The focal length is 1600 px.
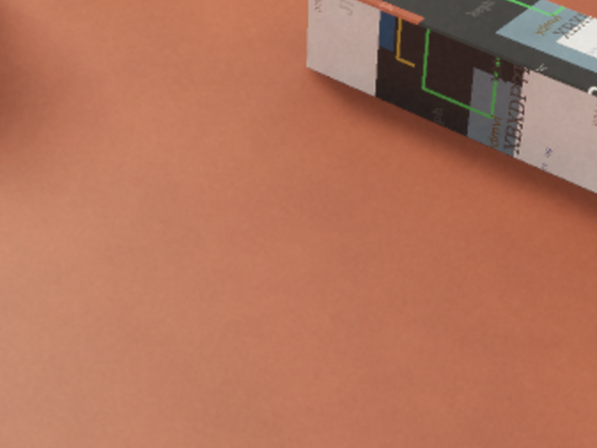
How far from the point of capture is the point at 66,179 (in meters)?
0.504

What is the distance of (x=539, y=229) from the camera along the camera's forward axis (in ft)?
1.603

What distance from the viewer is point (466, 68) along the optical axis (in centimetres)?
51.2

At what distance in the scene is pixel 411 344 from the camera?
0.446 metres

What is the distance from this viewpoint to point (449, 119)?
1.730 feet

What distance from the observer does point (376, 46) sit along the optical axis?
0.532 m

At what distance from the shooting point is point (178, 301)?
0.458 m
